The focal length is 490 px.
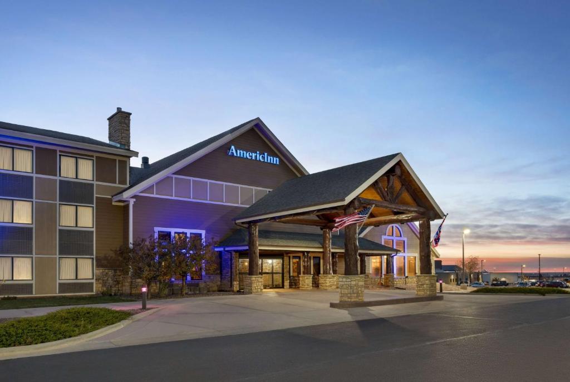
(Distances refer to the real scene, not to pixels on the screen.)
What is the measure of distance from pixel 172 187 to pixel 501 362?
78.7 feet

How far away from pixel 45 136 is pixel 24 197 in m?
3.45

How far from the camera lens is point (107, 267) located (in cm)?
2847

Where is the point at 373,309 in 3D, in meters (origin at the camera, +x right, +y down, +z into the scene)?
(3.73, 4.96, 20.64)

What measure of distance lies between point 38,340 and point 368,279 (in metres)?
29.9

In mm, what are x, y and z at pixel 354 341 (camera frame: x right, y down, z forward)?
(1745, 3777, 12383)

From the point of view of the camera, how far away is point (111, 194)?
95.9 feet

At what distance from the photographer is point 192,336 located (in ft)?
45.0

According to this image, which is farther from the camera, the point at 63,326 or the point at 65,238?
the point at 65,238

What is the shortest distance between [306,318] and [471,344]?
706 centimetres

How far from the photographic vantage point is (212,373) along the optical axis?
8883 mm

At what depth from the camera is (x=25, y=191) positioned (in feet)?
85.5

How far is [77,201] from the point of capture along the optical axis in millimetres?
27797

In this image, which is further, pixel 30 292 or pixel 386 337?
pixel 30 292

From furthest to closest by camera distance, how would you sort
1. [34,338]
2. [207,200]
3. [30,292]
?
[207,200] > [30,292] > [34,338]

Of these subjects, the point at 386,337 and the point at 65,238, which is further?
the point at 65,238

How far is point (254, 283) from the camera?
28.3 meters

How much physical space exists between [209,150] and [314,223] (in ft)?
27.4

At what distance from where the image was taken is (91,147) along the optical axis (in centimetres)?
2798

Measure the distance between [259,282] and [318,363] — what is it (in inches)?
745

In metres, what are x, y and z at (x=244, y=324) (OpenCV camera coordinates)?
(-1.29, 4.27, 15.68)

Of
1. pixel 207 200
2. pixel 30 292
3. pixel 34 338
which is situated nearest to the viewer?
pixel 34 338

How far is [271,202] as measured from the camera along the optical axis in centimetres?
2803
